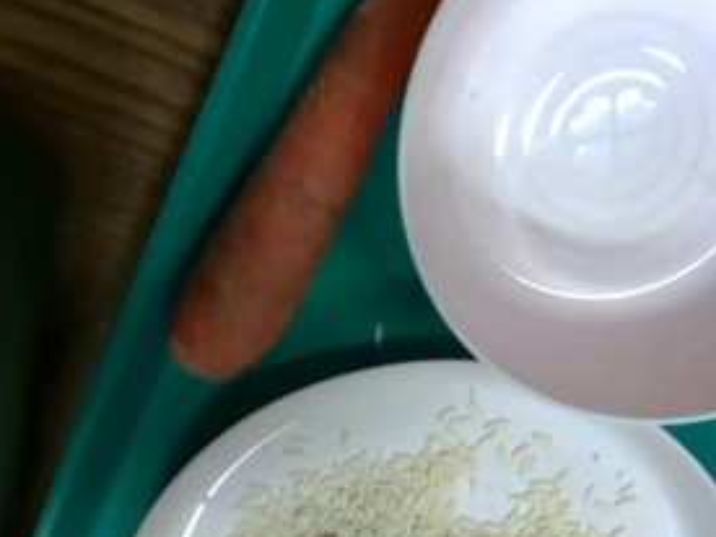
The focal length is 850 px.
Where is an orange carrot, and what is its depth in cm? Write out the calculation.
Location: (289, 177)
Edge pixels: (288, 115), (369, 156)
Span in the image = sqrt((369 - 288)^2 + (156 - 115)^2) = 91 px
Actual span: about 2.1 cm
Distance from the camera = focal length * actual span / span in the image = 850 * 2.1 / 91 = 19.6 cm
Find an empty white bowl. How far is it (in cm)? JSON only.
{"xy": [704, 143], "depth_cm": 21.2}
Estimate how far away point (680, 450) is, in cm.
23.3
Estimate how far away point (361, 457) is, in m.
0.239
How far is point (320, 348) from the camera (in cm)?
23.5
